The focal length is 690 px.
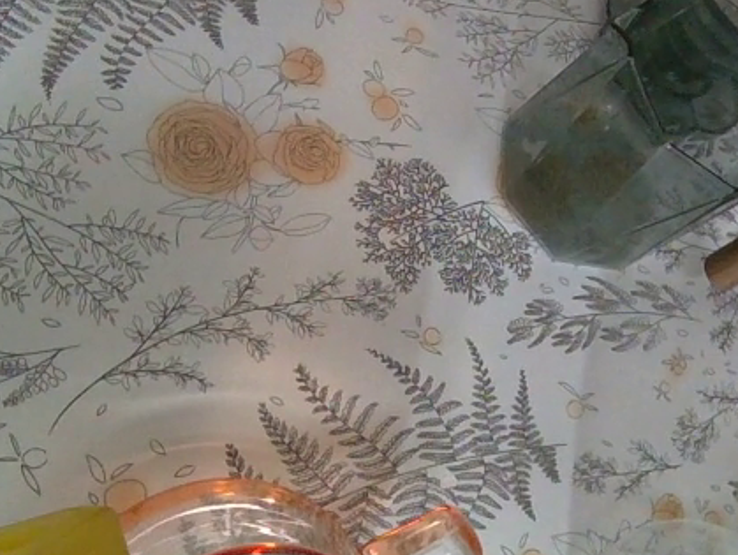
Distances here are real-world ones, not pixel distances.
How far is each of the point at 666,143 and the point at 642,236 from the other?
0.188 ft

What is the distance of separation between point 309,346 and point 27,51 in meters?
0.148

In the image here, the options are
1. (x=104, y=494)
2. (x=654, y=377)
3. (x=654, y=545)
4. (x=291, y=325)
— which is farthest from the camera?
(x=654, y=377)

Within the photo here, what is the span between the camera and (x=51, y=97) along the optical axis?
0.861 ft

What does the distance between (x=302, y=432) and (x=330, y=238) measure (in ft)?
0.252

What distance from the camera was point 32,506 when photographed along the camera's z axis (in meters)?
0.227

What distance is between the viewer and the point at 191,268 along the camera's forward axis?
26.1 centimetres

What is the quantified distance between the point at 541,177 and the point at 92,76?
0.583 ft

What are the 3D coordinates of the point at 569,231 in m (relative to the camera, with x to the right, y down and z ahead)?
(0.085, -0.019, 0.284)

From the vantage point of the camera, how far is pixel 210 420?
24.9cm

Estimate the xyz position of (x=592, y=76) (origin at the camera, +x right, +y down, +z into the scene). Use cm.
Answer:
(8.3, -7.4, 24.6)

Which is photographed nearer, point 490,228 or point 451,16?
point 490,228

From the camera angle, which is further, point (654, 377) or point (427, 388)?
point (654, 377)

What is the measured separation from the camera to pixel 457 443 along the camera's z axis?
0.899 feet

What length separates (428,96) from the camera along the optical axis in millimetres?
312

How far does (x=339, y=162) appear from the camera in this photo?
0.951 ft

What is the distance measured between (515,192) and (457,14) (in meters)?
0.097

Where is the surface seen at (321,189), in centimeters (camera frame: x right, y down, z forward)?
(-1.9, -3.6, 28.5)

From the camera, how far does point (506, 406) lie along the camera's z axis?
0.285 metres

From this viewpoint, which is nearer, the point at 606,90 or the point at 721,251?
the point at 606,90

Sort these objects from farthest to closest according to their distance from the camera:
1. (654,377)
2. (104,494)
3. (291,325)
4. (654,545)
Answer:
(654,377) → (654,545) → (291,325) → (104,494)

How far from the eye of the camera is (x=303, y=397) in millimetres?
261

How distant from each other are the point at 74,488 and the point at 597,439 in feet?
0.672
